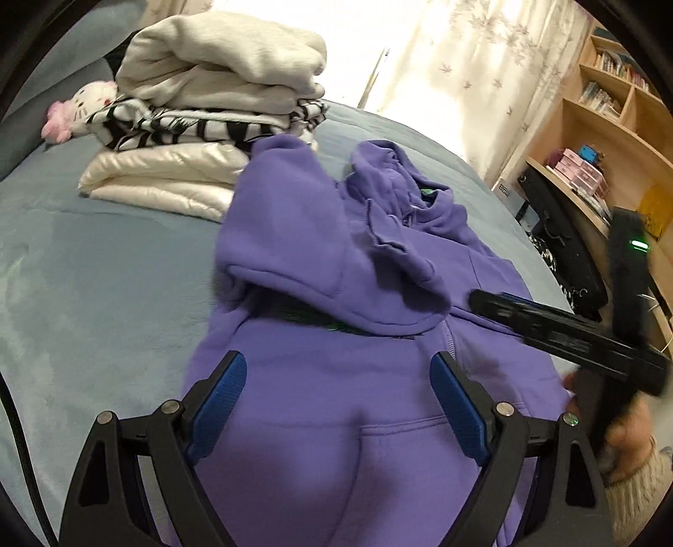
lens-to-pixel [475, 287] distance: 348 millimeters
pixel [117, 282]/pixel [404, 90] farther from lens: Pixel [404, 90]
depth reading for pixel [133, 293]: 171 millimeters
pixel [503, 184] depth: 1161 millimeters
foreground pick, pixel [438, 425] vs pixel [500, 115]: Pixel [438, 425]
